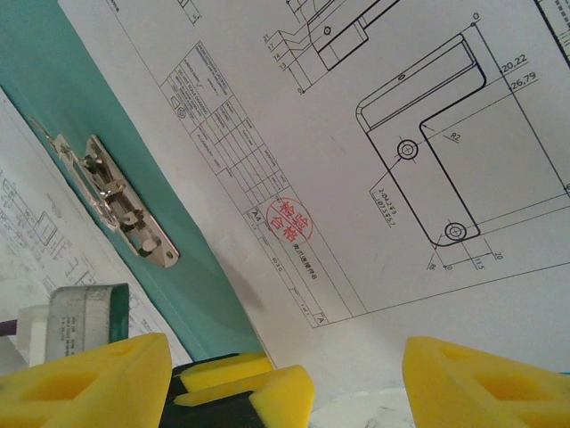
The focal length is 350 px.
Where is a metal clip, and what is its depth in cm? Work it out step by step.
Position in the image: (95, 173)
Endpoints: (88, 201), (123, 175)
Size in the image = sqrt((123 - 88)^2 + (201 - 175)^2) = 44 px
True size ≈ 2.7 cm
Depth = focal length * true size / size in the image = 350 * 2.7 / 44 = 21.5 cm
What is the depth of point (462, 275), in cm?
13.9
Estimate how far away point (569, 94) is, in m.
0.101
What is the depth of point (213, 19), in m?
0.151
